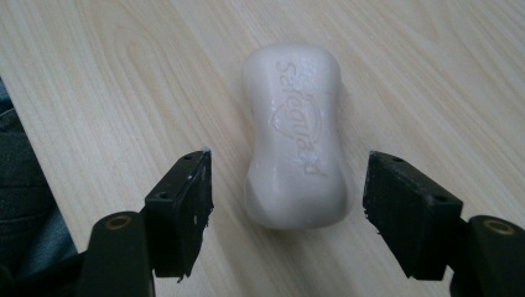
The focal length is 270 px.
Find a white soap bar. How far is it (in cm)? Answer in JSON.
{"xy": [296, 187], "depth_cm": 11.4}
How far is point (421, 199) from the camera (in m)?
0.069
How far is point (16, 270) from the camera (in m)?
0.198
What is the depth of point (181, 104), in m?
0.155
